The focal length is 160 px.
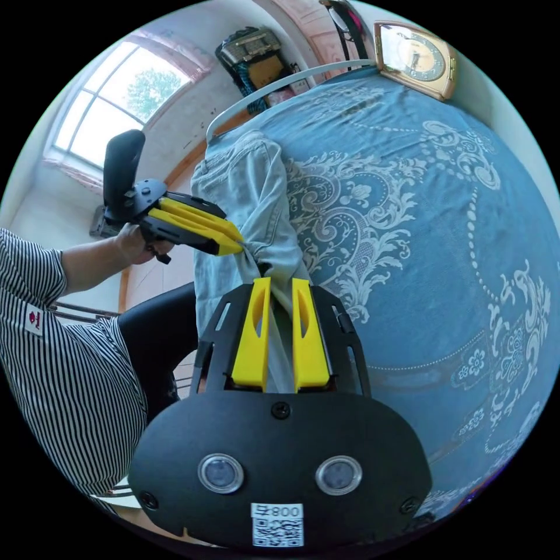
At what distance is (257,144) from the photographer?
342 mm

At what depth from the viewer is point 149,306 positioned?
1.229ft

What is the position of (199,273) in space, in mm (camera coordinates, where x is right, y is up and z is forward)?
(-208, 26, 375)

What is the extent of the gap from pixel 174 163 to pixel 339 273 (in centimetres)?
386.2

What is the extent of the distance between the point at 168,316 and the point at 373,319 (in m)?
0.48

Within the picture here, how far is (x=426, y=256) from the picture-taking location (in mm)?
205

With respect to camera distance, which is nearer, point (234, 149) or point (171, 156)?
point (234, 149)

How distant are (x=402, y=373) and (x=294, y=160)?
52.2 cm

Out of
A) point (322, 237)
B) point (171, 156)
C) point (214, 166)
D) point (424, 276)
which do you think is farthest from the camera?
point (171, 156)

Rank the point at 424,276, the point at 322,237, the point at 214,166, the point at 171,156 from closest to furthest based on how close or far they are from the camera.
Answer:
the point at 424,276 < the point at 322,237 < the point at 214,166 < the point at 171,156

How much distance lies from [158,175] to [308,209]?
154.87 inches

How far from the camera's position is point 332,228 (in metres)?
0.29

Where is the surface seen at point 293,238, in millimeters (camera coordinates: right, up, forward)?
(18, 82, 283)

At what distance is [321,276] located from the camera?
281mm

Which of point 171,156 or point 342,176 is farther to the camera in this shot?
point 171,156

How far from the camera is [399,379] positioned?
0.19 m

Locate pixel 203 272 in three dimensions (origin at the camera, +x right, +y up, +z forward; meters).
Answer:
(-0.193, 0.030, 0.371)

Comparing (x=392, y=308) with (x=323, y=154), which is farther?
(x=323, y=154)

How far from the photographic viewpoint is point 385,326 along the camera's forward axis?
0.722 ft

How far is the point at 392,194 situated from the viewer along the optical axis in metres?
0.24

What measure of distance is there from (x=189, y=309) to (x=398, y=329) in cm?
45.8

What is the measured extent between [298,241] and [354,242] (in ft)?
0.34

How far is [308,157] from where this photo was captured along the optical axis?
345mm
